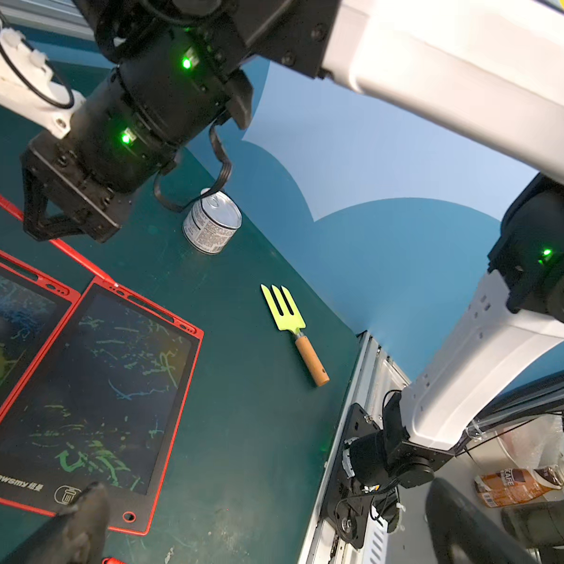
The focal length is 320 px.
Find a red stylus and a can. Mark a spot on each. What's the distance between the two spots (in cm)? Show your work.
Red stylus: at (84, 263), depth: about 35.3 cm
Can: at (213, 222), depth: about 45.3 cm
Difference across the image: about 14.3 cm
Depth difference = 45.3 - 35.3 = 10.0 cm
Distance = sqrt(difference across the image^2 + depth difference^2) = sqrt(14.3^2 + 10.0^2) = 17.4 cm
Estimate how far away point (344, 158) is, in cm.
55.6
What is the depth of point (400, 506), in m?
0.479
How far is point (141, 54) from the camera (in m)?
0.172
